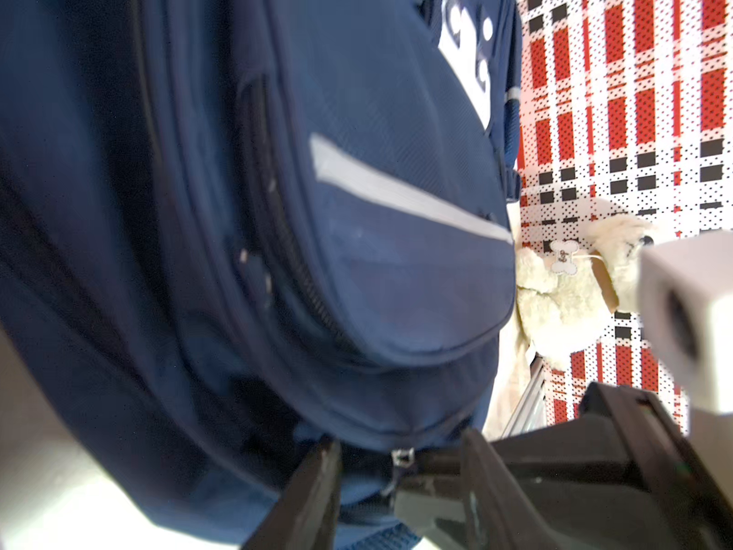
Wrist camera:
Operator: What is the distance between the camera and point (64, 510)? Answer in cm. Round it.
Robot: Roughly 10 centimeters
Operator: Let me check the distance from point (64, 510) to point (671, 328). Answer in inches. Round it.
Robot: Roughly 7 inches
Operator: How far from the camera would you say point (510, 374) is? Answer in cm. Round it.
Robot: Roughly 41 centimeters
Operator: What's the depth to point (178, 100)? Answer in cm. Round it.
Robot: Roughly 6 centimeters
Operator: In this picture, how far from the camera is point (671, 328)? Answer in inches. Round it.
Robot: Roughly 3 inches
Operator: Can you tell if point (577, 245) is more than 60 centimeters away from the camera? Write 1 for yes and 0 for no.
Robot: 0
